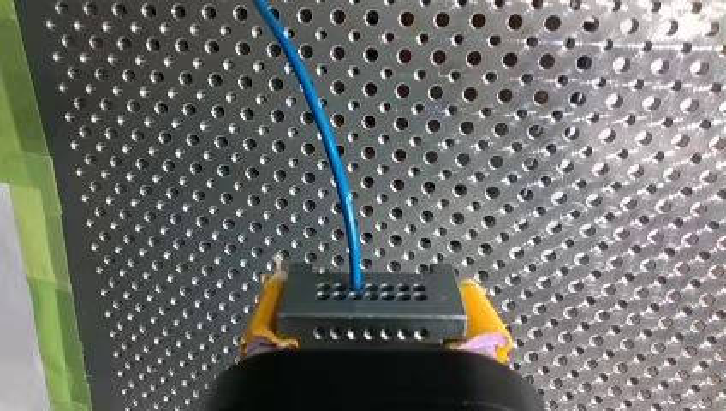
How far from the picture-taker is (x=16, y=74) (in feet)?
1.16

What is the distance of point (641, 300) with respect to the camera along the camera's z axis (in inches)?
13.27

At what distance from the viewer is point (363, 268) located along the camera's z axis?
0.37m

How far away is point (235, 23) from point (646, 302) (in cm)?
31.5

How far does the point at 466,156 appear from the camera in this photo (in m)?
0.32

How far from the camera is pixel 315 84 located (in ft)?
1.05

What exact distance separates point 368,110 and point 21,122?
0.25 m

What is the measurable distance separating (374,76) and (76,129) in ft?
0.70

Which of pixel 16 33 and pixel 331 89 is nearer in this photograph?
pixel 331 89

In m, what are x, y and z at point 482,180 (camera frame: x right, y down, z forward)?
(0.074, -0.025, 0.326)

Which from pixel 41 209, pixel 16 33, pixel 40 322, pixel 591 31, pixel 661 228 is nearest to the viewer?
pixel 591 31

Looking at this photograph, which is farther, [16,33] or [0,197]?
[0,197]

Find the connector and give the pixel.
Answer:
(372, 303)

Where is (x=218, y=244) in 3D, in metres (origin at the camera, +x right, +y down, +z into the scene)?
(-0.108, 0.018, 0.378)

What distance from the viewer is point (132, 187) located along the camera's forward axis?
37.2 centimetres

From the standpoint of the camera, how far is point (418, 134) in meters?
0.32

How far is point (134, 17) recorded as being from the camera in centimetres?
32.4

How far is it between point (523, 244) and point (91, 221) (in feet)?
1.04
